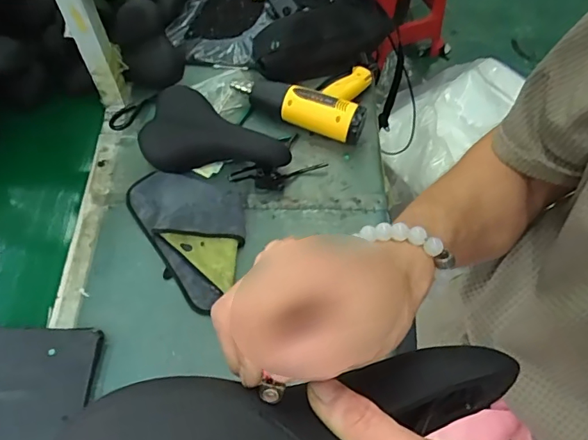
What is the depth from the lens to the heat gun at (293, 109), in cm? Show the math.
Opposite edges: (230, 86), (370, 70)
Actual span across the line of sight ≈ 27.9 cm
Span in the image = √((370 - 230)² + (86 - 70)²) = 141 px
Focal length ≈ 490 px
Depth = focal length × actual span / span in the image = 490 × 27.9 / 141 = 97.0 cm
